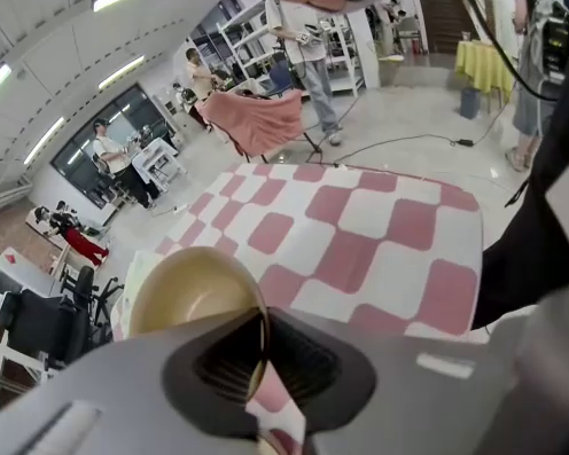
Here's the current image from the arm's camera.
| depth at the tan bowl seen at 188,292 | 129 mm |
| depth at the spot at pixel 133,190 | 2101 mm |
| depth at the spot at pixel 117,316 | 299 mm |
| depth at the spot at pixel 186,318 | 127 mm |
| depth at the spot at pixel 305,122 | 2022 mm |
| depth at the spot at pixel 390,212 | 243 mm |
